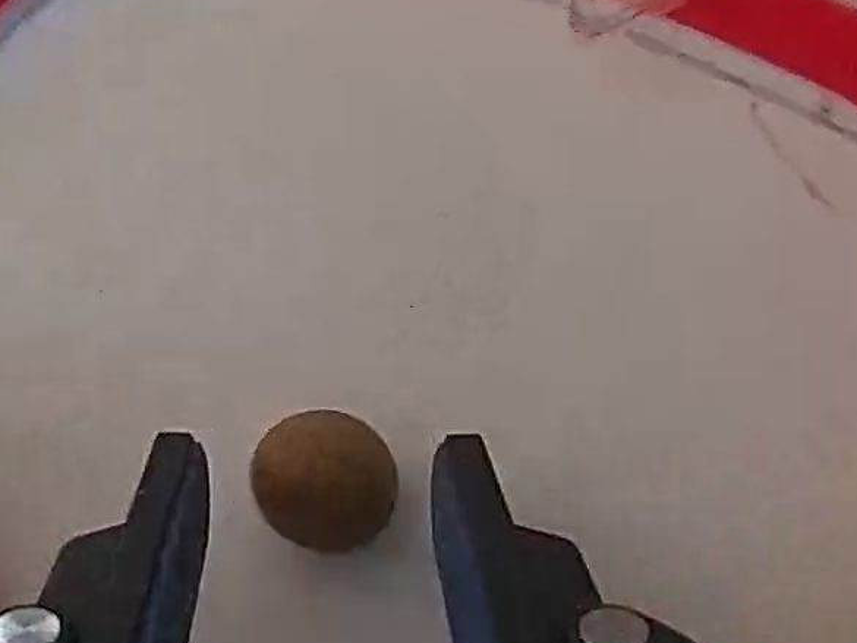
Prompt: From this vantage point, how far off is the round brown fruit at [324, 475]? Measure in cm. Reply in plain English.
Response: Close to 12.7 centimeters.

Prompt: How wide do my fingers need to spread to hold the round brown fruit at [324, 475]? Measure in cm. Reply in plain English.
Response: Close to 2.2 centimeters.

